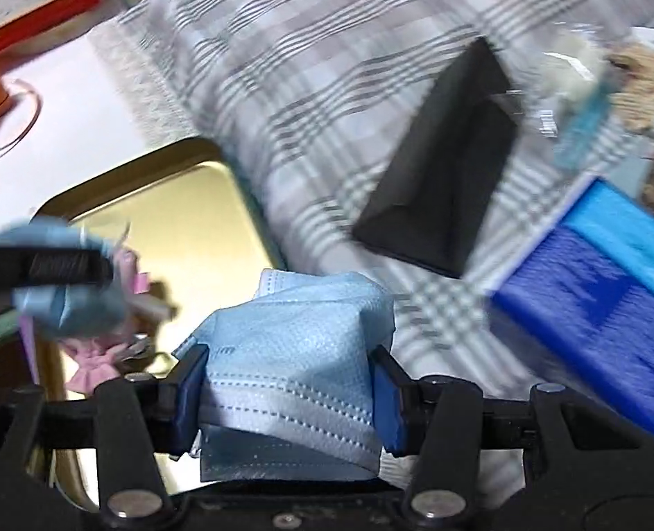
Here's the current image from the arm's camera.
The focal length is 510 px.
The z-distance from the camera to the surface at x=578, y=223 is 0.24 meters.
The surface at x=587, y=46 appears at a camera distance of 0.35 meters.
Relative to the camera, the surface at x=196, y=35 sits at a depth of 0.51 meters.
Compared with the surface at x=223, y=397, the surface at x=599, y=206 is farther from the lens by 0.12 meters.
